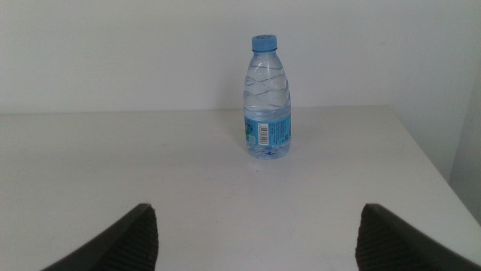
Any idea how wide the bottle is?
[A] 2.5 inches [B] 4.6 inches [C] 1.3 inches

[A] 2.5 inches

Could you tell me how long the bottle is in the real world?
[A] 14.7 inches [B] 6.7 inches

[B] 6.7 inches

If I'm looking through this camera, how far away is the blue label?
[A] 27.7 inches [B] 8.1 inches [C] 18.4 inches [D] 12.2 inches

[C] 18.4 inches

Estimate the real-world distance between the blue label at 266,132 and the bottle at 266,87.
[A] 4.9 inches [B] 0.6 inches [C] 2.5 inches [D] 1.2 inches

[C] 2.5 inches

